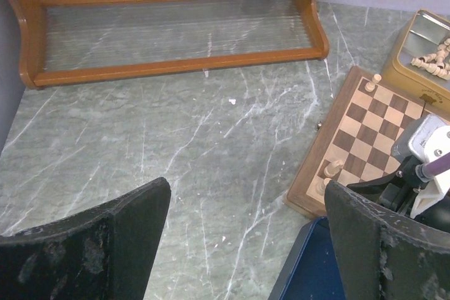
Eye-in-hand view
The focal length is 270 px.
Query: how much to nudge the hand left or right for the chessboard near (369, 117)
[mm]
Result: 192 mm to the right or so.
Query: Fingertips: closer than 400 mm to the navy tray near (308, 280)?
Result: yes
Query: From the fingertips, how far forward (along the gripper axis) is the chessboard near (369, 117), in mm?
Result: Approx. 251 mm.
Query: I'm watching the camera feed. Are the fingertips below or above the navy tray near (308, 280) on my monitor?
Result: The fingertips appear above the navy tray near (308, 280) in the shot.
